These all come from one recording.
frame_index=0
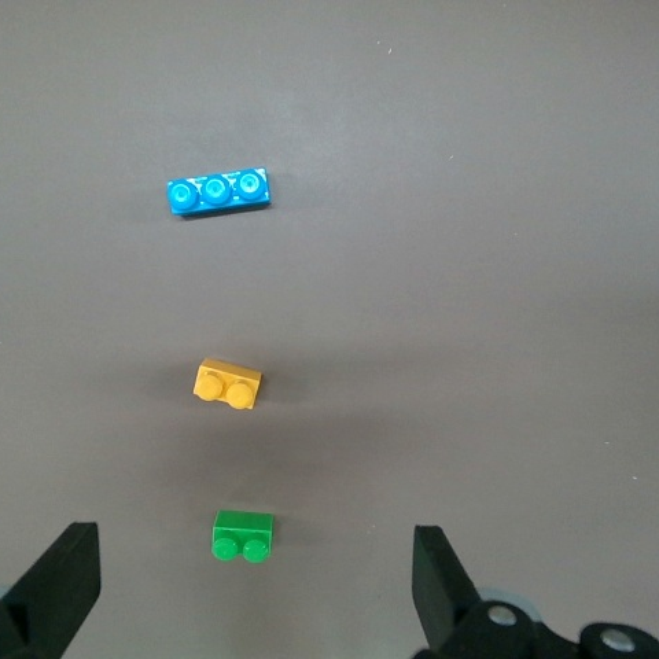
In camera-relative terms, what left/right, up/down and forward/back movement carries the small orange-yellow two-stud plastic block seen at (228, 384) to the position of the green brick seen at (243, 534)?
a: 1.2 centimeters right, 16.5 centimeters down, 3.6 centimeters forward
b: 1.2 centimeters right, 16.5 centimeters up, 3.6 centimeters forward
a
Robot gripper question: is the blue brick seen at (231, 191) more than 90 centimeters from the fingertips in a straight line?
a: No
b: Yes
a
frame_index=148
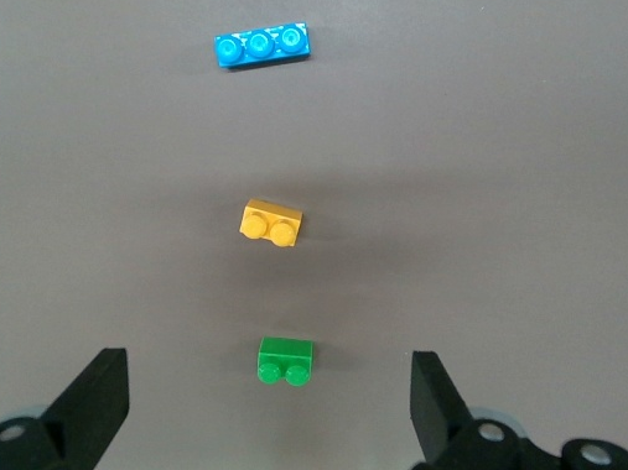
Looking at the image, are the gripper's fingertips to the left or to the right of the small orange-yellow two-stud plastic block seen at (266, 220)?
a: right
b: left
a
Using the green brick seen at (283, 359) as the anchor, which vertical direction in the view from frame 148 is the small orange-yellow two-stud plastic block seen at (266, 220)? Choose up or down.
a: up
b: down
a
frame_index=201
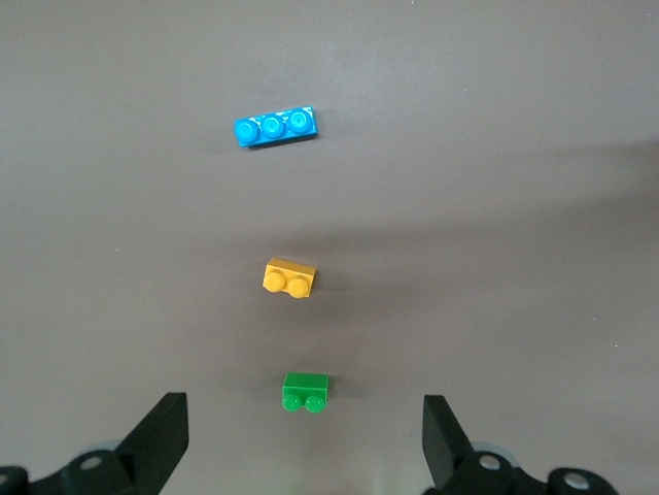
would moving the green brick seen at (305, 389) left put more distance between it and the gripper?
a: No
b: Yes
b
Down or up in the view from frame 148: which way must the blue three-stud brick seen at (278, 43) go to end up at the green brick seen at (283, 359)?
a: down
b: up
a
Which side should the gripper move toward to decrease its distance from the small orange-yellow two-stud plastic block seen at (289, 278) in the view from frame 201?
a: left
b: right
a
